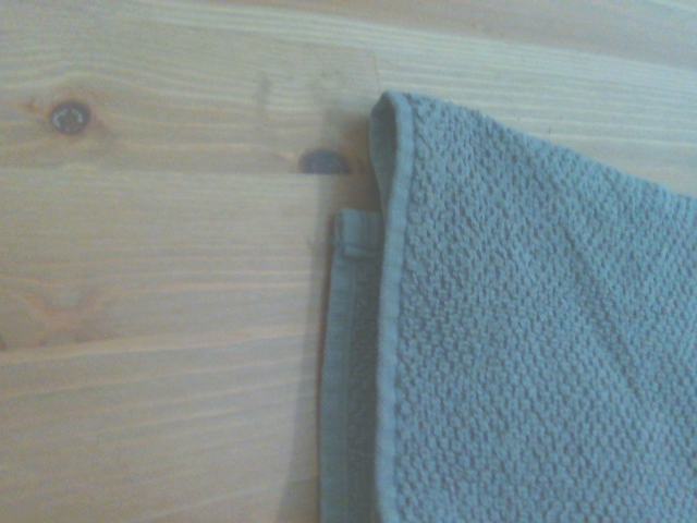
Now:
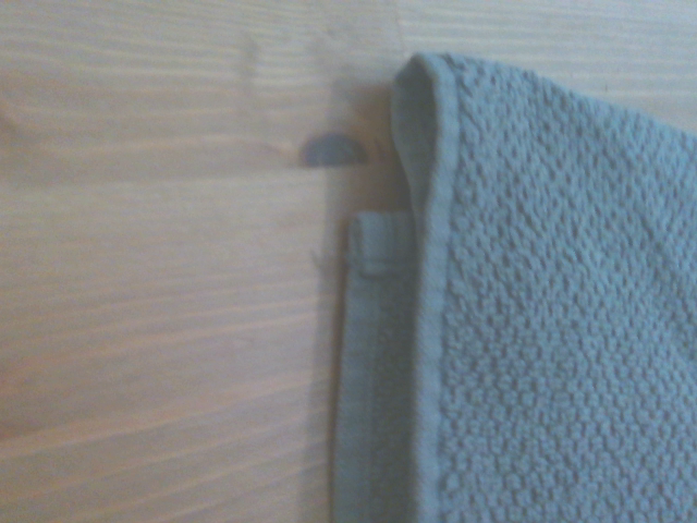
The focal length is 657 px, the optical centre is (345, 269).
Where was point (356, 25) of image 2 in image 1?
[345, 72]
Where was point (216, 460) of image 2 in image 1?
[233, 380]
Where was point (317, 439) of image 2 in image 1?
[309, 374]
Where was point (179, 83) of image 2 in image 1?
[213, 106]
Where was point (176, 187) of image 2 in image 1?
[210, 180]
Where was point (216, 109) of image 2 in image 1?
[239, 126]
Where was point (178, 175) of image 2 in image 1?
[211, 171]
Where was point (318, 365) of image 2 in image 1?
[311, 319]
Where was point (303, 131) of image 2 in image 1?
[303, 146]
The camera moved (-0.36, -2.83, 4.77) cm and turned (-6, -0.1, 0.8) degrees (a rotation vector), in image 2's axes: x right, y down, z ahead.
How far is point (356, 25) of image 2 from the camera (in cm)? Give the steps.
In image 1: (345, 72)
Lens distortion: small
Corrected for the turn = (345, 72) rotated by (6, 0.1, -0.8) degrees = (343, -6)
Parallax in y = -6 − 25 = -31 px
Pixels from centre = -6 − 269 = -275 px
Depth = (focal length × move down − pixels from centre × move ahead) ÷ parallax = (657 × (-2.83) − (-275) × 4.77) ÷ (-31) = (-1859.31 − (-1311.75)) ÷ (-31) = -547.56 ÷ (-31) = 17.7 cm
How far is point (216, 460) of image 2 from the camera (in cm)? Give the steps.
In image 1: (233, 380)
Lens distortion: small
Corrected for the turn = (233, 380) rotated by (6, 0.1, -0.8) degrees = (237, 312)
Parallax in y = 312 − 460 = -148 px
Pixels from centre = 312 − 269 = 43 px
Depth = (focal length × move down − pixels from centre × move ahead) ÷ parallax = (657 × (-2.83) − 43 × 4.77) ÷ (-148) = (-1859.31 − 205.11) ÷ (-148) = -2064.42 ÷ (-148) = 13.9 cm
